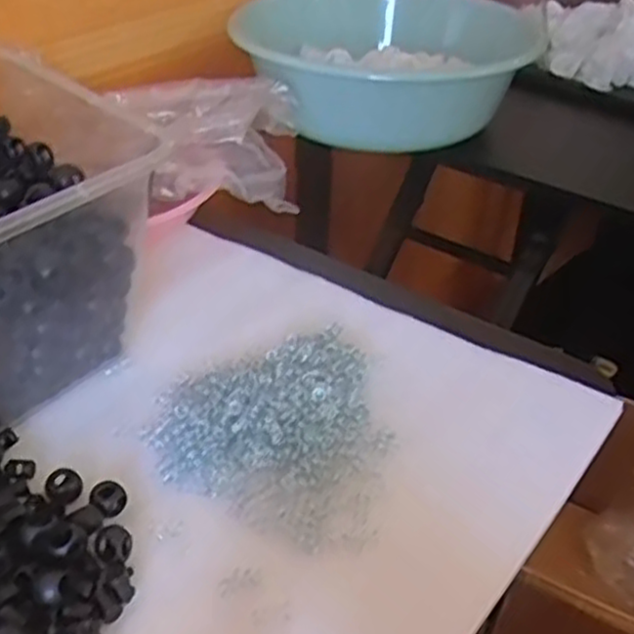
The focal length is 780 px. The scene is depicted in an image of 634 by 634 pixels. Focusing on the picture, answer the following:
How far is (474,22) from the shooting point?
800mm

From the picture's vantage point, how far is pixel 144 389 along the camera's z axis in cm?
44.8

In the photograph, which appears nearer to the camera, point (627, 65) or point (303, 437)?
point (303, 437)

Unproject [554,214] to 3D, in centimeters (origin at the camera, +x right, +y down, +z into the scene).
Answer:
(23.9, -10.3, 79.5)

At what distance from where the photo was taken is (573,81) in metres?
0.865

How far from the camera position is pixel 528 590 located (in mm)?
556

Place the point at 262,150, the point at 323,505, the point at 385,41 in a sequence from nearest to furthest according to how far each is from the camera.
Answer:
the point at 323,505 < the point at 262,150 < the point at 385,41

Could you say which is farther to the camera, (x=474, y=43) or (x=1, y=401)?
(x=474, y=43)

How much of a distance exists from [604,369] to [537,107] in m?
0.315

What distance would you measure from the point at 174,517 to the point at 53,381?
11.4cm

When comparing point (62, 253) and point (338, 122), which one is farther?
point (338, 122)

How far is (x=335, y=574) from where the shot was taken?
13.83 inches

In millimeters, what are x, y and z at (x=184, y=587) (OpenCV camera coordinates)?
(-59, 121, 347)

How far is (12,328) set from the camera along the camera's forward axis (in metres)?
0.379

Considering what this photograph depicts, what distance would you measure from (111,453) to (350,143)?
455 millimetres

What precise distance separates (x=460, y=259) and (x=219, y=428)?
548 millimetres

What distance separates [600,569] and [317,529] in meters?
0.447

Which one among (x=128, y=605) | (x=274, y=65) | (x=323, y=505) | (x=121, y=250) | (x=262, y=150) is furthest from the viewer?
(x=274, y=65)

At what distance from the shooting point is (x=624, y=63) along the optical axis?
0.844 meters

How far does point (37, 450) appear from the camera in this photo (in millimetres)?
403

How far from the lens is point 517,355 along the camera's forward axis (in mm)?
467

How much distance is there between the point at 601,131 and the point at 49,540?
0.769 m

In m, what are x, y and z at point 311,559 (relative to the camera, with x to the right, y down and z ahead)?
(-0.003, 0.110, 0.354)
